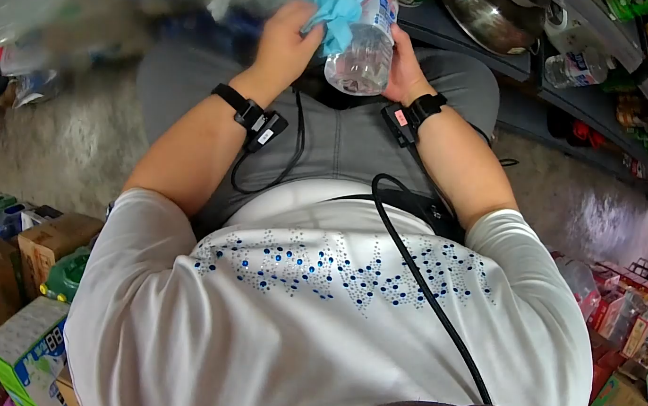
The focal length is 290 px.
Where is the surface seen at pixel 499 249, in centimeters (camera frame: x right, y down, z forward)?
(21.2, 5.8, 30.3)

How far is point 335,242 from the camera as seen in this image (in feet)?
0.872

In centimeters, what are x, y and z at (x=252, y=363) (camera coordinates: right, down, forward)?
(-4.7, 10.4, 16.5)

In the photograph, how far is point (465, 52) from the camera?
51.5 centimetres

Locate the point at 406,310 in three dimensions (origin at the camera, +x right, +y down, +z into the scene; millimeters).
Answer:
(68, 90, 226)

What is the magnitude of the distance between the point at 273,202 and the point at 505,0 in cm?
64.8

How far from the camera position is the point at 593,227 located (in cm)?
131.8

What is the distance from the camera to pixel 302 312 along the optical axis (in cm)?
20.2

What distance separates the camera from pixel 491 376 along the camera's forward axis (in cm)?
16.3

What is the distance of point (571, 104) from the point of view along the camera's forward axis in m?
0.594

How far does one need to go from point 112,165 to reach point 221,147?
0.944m

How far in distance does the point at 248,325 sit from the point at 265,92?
0.982ft

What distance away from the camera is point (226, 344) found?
0.554ft

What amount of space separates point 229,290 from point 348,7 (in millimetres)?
347

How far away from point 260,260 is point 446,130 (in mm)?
336

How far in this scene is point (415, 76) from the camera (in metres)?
0.411

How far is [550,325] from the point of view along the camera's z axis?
172 millimetres

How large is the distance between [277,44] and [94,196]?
1.154 metres
